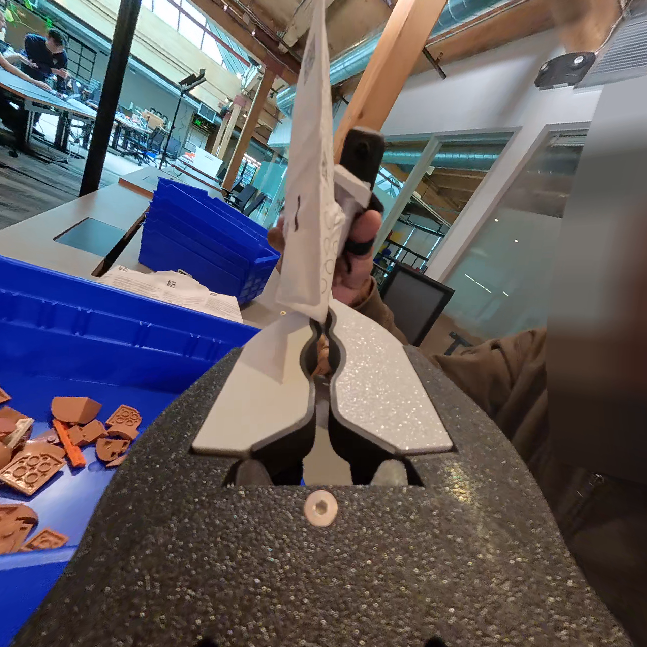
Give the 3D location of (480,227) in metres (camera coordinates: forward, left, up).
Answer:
(2.234, -1.294, 0.789)

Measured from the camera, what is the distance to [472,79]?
2.613m

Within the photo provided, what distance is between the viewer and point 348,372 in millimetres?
85

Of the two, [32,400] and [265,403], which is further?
[32,400]

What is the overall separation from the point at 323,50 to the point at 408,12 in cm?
192.1

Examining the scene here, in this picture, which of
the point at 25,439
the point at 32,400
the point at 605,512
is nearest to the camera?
the point at 25,439

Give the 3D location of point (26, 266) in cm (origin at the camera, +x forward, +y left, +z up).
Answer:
(21.4, 23.4, 4.5)

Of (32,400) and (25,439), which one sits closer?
(25,439)

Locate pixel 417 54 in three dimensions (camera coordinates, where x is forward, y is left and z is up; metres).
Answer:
(1.412, -0.487, 1.398)

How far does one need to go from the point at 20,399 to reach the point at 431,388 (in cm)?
31.9

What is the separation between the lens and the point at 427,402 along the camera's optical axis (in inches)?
2.96

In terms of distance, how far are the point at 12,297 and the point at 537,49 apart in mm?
3480

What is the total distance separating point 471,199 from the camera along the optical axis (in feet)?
7.488

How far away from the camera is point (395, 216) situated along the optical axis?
312.5cm

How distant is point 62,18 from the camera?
428.5 cm

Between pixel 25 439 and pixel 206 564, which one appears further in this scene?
pixel 25 439

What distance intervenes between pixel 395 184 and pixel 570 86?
2774mm

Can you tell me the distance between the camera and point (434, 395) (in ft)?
0.255

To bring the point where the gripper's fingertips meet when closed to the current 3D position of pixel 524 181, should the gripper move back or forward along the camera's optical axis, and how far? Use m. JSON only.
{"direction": "forward", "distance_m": 1.924}

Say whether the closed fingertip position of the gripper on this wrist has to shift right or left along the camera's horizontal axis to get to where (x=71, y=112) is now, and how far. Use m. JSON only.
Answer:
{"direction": "left", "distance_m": 3.112}

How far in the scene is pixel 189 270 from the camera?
0.693m

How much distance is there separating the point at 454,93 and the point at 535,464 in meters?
3.627

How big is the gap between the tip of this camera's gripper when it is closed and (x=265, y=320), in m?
0.653

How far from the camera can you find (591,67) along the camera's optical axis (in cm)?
175.3

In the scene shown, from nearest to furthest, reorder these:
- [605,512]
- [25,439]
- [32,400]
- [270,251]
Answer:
[25,439] → [32,400] → [605,512] → [270,251]

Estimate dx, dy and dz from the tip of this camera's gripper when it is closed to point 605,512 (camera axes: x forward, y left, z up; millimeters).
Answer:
(173, -330, -231)

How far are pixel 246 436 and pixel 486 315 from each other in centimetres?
241.8
